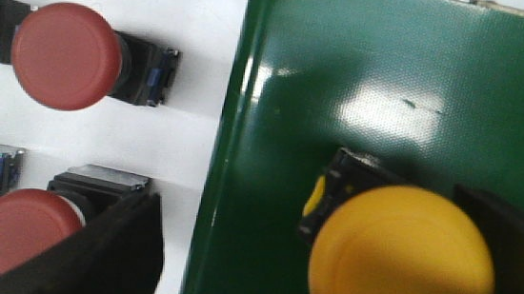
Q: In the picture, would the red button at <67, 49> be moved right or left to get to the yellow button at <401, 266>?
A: right
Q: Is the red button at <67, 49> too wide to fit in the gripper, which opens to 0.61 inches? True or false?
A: True.
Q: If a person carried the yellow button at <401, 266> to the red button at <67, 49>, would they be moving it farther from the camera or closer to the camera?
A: farther
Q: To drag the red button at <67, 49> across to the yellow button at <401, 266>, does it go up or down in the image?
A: down
